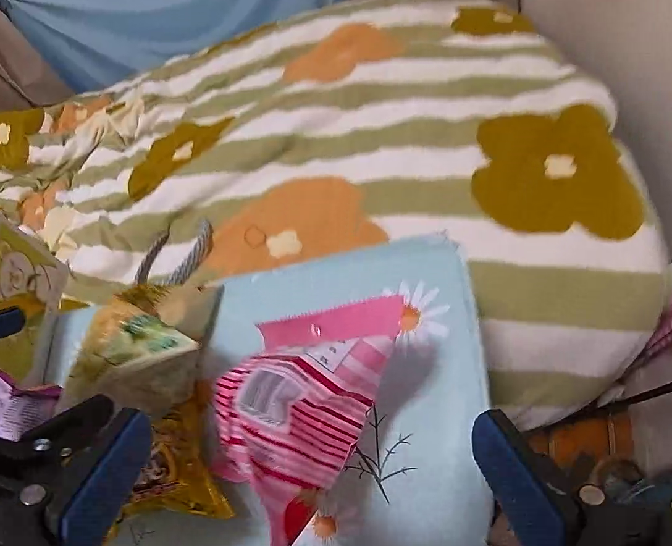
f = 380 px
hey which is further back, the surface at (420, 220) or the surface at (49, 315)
the surface at (420, 220)
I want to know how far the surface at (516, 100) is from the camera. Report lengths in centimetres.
around 52.1 cm
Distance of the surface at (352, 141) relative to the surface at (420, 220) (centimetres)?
around 18.9 cm
